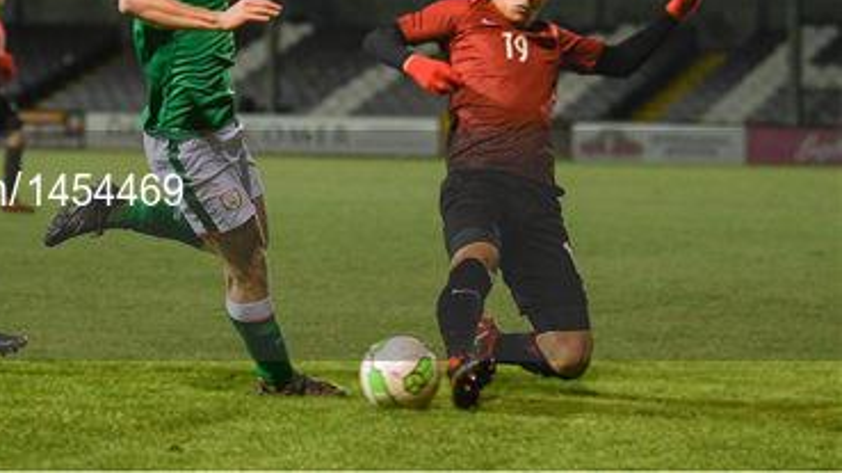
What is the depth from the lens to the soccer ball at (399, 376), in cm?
1316.4
